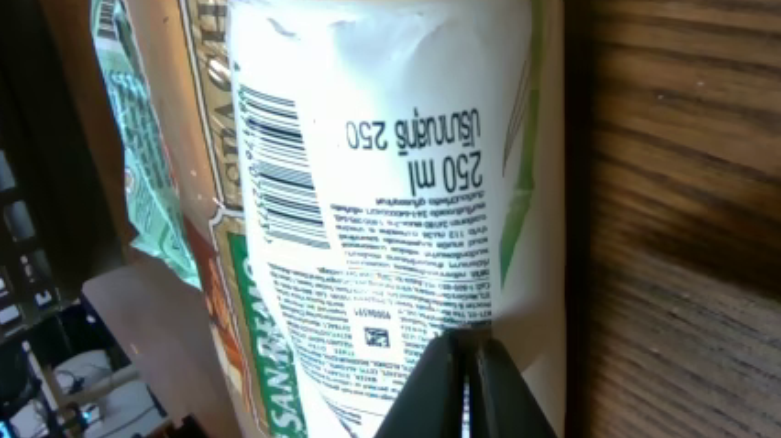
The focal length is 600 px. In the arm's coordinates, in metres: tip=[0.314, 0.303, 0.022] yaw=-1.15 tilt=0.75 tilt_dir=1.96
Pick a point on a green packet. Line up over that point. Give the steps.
Green packet: at (153, 202)
Spot straight below the gripper: (583, 282)
Offset right in the image ≈ -0.148 m
Offset up in the image ≈ -0.026 m, ignoring height (the point only appears above the landing spot because of the viewpoint)
Image right, in the arm's axes = (cos(yaw), sin(yaw)) = (cos(-1.15), sin(-1.15)) = (0.408, -0.913)
Image up, in the arm's axes = (-sin(yaw), cos(yaw)) = (0.913, 0.408)
Move = offset right · image right + offset up · image up = -0.148 · (0.408, -0.913) + (-0.026) · (0.913, 0.408) = (-0.084, 0.125) m
Target = tip + move = (0.314, 0.303) + (-0.084, 0.125) = (0.230, 0.428) m
Length of the move = √((-0.084)² + 0.125²) = 0.151 m
Lined up already (within 0.02 m)? 0.151 ≥ 0.02, so no
